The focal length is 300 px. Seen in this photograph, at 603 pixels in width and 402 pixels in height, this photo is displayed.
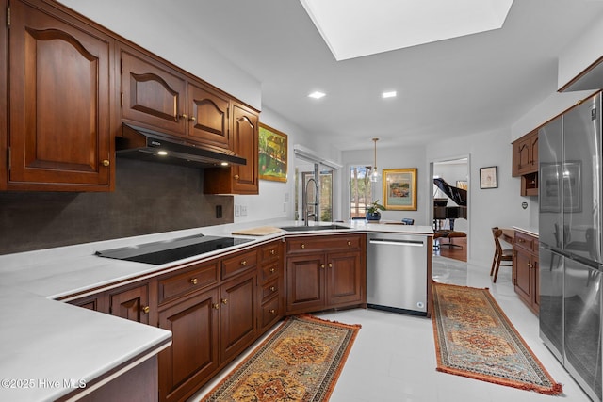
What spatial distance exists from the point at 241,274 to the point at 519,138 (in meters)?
4.34

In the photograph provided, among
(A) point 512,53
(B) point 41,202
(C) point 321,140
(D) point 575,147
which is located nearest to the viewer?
(B) point 41,202

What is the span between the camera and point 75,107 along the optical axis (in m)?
1.36

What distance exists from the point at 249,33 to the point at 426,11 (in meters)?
1.30

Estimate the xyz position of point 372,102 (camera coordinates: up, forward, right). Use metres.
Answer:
(1.19, 3.56, 0.86)

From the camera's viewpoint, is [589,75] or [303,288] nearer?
[589,75]

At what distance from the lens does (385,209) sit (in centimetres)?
618

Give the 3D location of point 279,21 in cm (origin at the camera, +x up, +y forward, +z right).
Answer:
(118, 194, -15)

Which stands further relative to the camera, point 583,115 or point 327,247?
point 327,247

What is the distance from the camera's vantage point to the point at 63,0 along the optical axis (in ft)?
4.34

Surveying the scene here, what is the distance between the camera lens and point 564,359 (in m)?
1.96

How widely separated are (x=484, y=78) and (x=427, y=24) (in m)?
1.07

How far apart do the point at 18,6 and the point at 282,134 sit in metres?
2.93

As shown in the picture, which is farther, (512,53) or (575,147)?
(512,53)

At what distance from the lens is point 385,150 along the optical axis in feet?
22.3

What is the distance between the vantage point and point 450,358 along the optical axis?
218 cm

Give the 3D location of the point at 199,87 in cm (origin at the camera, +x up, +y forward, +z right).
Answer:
(82, 212, -73)

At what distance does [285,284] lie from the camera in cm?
281

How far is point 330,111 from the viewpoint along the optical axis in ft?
12.9

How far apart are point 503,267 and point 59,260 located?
5.82 meters

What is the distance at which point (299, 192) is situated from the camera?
469 centimetres

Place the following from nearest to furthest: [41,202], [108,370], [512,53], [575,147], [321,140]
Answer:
1. [108,370]
2. [41,202]
3. [575,147]
4. [512,53]
5. [321,140]

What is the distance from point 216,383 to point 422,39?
2790mm
